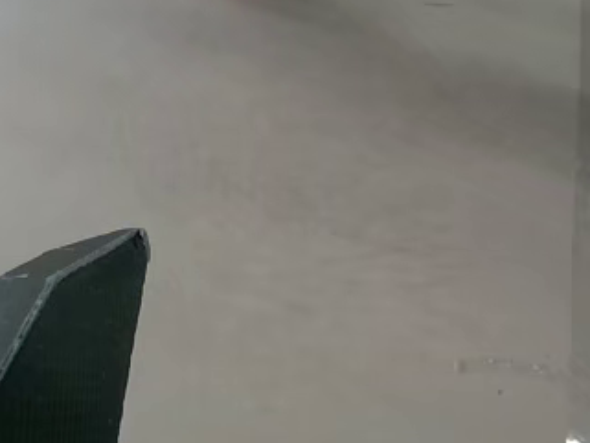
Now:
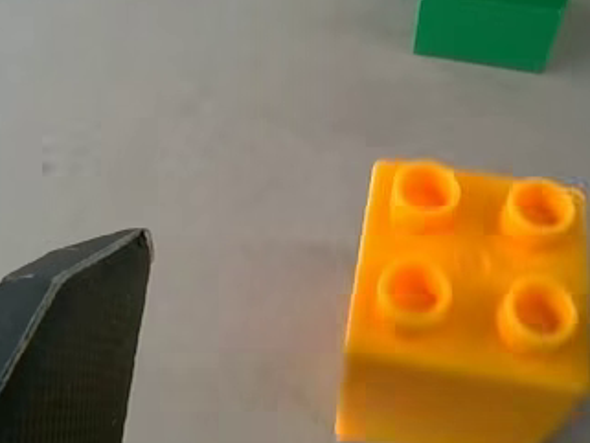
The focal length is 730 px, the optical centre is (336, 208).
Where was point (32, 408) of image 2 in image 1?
on the gripper
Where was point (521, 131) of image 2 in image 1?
out of view
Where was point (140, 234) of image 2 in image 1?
on the gripper
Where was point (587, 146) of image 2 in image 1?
out of view
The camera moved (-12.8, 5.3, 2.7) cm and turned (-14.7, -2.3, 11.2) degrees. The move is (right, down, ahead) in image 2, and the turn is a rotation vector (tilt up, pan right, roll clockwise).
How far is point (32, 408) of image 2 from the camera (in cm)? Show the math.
In image 1: it moves with the camera, so can't triangulate
Depth by eye ≈ 6.6 cm
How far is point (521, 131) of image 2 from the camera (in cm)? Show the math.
In image 1: out of view, so can't triangulate
Depth by eye ≈ 15.9 cm
